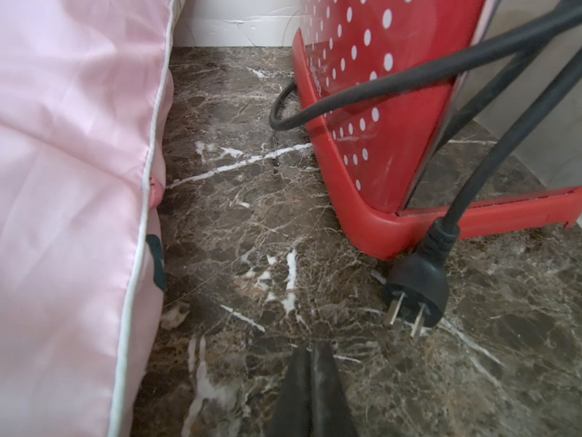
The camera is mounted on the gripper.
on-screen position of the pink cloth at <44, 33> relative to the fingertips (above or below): above
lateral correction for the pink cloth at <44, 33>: left
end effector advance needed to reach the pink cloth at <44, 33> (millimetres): 92
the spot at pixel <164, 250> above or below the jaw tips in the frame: above
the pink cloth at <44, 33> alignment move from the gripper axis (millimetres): 132 left and 96 up
